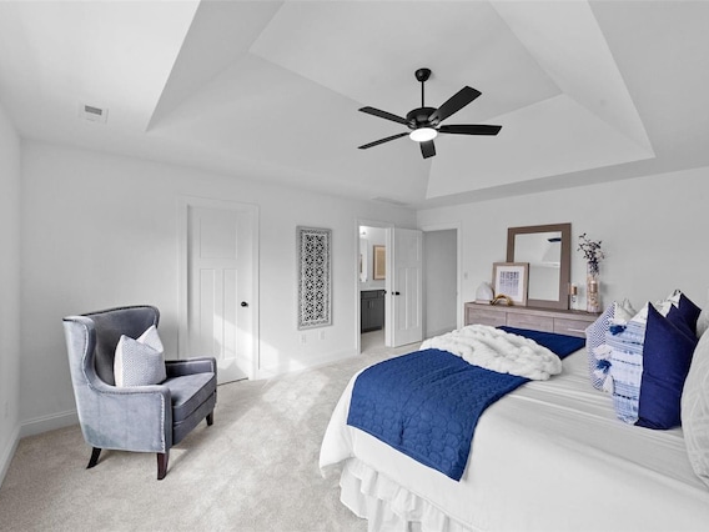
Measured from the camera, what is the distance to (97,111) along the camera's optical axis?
2342 mm

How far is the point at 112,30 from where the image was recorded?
1.67 m

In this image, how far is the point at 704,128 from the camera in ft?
7.78

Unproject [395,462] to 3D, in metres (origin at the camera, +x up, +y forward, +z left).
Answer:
(-0.94, 1.62, -0.19)

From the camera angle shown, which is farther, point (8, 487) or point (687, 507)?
point (8, 487)

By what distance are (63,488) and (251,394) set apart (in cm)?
159

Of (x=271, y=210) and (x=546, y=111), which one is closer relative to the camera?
(x=546, y=111)

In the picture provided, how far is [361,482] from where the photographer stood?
5.96ft

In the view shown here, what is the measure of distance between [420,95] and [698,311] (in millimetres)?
2540

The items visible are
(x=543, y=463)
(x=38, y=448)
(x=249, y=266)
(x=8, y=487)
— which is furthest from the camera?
(x=249, y=266)

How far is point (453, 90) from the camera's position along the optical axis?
117 inches

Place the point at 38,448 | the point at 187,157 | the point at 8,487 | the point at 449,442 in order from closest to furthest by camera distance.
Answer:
1. the point at 449,442
2. the point at 8,487
3. the point at 38,448
4. the point at 187,157

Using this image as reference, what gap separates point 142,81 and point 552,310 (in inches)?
174

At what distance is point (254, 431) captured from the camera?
2.72 metres

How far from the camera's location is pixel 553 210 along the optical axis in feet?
14.1

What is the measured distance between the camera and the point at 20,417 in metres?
2.70

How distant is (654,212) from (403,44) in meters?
3.25

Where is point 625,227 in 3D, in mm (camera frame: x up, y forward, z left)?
(426, 3761, -3037)

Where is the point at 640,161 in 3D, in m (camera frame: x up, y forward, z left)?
(0.96, 3.11, -2.65)

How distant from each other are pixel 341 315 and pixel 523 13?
376cm

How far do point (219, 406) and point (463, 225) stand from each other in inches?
159

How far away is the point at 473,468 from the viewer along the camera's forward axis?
1355 millimetres

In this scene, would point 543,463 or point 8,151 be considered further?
point 8,151
